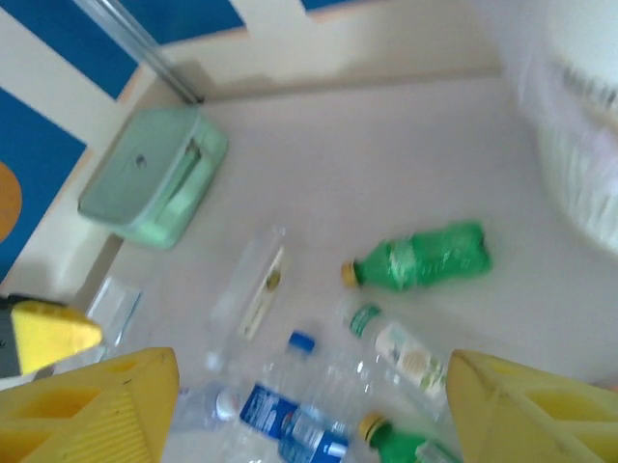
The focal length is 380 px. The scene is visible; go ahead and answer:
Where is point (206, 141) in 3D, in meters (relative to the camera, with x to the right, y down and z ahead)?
(-0.180, -0.161, 0.676)

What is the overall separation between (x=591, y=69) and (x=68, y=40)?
2.623ft

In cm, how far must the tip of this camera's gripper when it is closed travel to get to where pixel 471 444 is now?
3.9

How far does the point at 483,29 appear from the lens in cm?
49.4

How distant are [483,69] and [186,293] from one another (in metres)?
0.563

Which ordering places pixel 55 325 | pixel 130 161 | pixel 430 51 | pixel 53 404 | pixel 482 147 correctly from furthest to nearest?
pixel 130 161 > pixel 430 51 > pixel 482 147 > pixel 55 325 > pixel 53 404

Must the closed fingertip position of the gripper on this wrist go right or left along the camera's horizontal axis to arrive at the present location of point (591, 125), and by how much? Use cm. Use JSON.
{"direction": "right", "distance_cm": 15.6}

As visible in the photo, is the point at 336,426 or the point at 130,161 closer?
the point at 336,426

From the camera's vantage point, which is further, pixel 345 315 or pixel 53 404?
pixel 345 315

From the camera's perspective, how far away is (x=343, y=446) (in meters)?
0.362

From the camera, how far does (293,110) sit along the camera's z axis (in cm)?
69.4

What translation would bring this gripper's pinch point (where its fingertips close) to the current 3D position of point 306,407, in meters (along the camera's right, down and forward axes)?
(-0.002, 0.148, 0.296)

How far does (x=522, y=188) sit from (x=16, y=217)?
785mm

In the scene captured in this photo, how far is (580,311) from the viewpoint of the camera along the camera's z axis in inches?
13.97

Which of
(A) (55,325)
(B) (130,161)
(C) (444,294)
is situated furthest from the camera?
(B) (130,161)

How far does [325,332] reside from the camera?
466 millimetres

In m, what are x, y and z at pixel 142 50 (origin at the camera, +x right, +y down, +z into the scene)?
(-0.338, -0.372, 0.772)

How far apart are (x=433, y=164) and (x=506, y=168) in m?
0.089

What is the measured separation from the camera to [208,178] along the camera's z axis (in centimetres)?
68.3

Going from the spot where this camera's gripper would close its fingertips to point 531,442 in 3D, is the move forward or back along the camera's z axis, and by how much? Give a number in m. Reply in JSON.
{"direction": "back", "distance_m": 0.033}

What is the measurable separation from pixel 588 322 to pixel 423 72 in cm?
42.2

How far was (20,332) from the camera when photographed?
0.275 m

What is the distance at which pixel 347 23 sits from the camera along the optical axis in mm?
563

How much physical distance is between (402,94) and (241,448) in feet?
1.774

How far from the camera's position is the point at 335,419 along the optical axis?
41.4 centimetres

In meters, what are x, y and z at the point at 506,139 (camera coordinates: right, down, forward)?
(0.248, -0.115, 0.469)
